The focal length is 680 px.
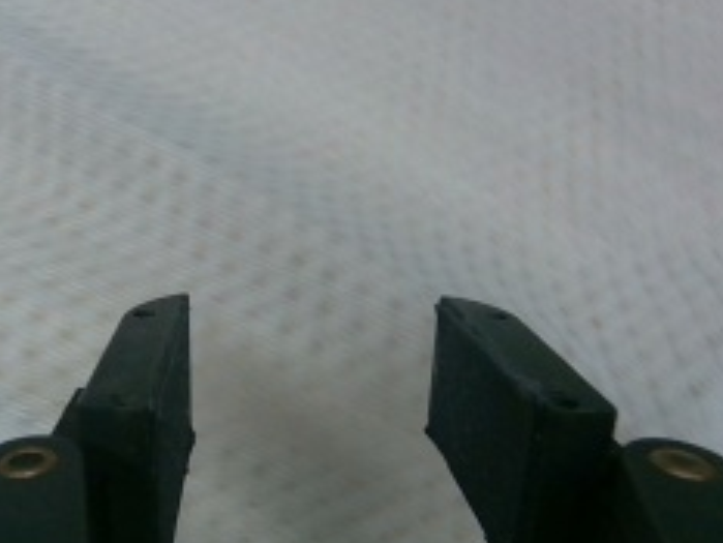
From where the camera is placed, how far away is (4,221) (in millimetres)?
137

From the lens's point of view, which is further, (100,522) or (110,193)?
(110,193)

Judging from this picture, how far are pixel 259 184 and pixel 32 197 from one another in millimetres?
50

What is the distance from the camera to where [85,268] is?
5.33 inches

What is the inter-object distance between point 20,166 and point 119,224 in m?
0.028

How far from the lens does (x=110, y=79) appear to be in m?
0.157

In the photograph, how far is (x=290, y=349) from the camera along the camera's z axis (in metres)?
0.137

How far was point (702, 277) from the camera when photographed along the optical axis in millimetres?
160

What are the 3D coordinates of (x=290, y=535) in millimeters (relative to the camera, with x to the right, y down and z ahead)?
(-13, 49, 121)

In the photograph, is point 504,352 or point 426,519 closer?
point 504,352

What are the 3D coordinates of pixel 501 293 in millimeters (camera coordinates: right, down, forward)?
(29, 5, 150)

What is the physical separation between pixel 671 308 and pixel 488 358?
0.291 feet

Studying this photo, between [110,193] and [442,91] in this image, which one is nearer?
[110,193]

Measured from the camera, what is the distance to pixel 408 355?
0.462 feet

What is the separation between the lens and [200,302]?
13.7cm

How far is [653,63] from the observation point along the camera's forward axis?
0.605 ft

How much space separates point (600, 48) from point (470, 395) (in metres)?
0.130

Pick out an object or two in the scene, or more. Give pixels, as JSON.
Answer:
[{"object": "mesh", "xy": [299, 138]}]
